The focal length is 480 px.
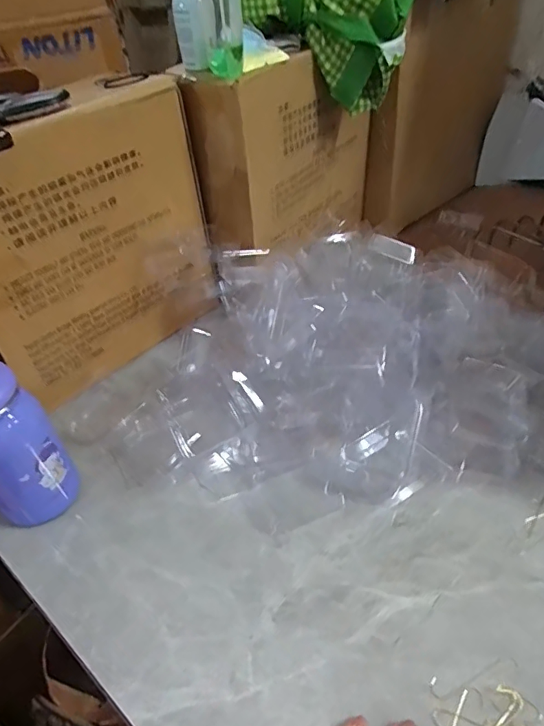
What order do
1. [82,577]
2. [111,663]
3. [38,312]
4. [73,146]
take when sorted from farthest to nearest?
[38,312], [73,146], [82,577], [111,663]

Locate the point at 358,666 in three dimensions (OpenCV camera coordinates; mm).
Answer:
(61, 215, 329)

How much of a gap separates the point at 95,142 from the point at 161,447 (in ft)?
0.979

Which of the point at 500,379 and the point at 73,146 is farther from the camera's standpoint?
the point at 500,379

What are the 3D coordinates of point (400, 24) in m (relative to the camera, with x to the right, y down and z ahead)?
(0.135, -0.358, 0.529)

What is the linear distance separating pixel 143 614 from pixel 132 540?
6.9 cm

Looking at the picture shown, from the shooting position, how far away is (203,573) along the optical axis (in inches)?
15.31

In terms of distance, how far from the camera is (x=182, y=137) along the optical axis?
1.730 ft

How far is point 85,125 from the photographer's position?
1.453ft

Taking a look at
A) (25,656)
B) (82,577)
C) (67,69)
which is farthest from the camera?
(25,656)

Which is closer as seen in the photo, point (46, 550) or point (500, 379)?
point (46, 550)

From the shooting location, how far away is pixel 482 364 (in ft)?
1.659

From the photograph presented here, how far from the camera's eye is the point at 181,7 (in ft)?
1.593

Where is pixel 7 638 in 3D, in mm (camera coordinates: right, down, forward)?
(-401, 418, 690)

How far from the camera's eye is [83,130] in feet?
1.452

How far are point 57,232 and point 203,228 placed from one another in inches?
7.16

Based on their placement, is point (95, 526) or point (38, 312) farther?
point (38, 312)

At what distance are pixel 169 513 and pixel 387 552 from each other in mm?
195

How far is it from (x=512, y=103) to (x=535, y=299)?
433 mm

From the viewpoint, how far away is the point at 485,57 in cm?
79.4

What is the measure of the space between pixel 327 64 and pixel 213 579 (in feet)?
1.796

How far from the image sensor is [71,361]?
0.537 m

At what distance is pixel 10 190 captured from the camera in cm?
41.9
